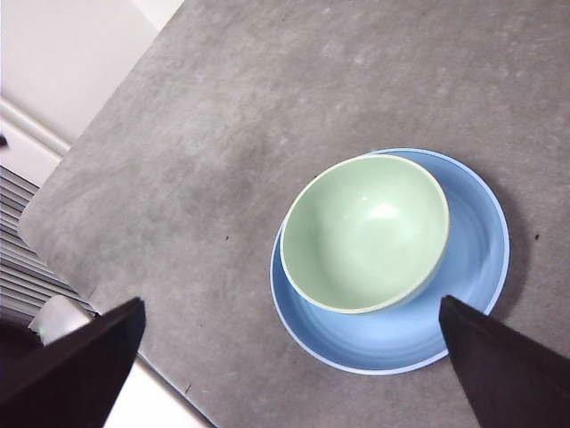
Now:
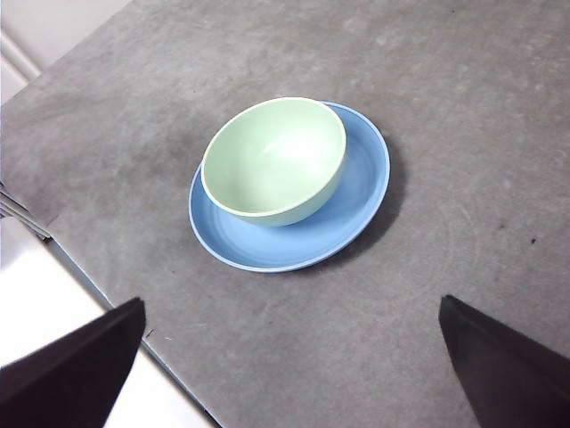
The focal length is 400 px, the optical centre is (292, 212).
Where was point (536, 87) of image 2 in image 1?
[517, 74]
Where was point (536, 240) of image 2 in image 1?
[540, 236]
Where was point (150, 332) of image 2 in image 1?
[188, 387]
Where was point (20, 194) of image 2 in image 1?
[62, 273]
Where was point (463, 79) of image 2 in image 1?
[443, 82]
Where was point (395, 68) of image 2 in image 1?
[376, 84]
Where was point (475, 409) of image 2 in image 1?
on the gripper
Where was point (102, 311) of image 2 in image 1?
[145, 373]
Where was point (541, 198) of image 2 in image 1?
[539, 190]
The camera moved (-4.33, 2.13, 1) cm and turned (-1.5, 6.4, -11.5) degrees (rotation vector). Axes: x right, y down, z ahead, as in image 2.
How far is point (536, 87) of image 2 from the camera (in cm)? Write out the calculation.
In image 1: (517, 74)
Lens distortion: small
Without the rotation = (517, 74) rotated by (1.5, -6.4, 11.5) degrees = (485, 112)
Parallax in x = 485 - 536 = -51 px
Pixels from centre = 485 - 292 = 193 px
Depth = (focal length × move right - pixels from centre × move ahead) / parallax = (400 × (-4.33) - 193 × 1) / (-51) = (-1732 - 193) / (-51) = -1925 / (-51) = 37.7 cm
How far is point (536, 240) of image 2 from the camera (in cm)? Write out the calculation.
In image 1: (540, 236)
Lens distortion: small
Without the rotation = (540, 236) rotated by (1.5, -6.4, 11.5) degrees = (474, 266)
Parallax in x = 474 - 536 = -62 px
Pixels from centre = 474 - 292 = 182 px
Depth = (focal length × move right - pixels from centre × move ahead) / parallax = (400 × (-4.33) - 182 × 1) / (-62) = (-1732 - 182) / (-62) = -1914 / (-62) = 30.9 cm
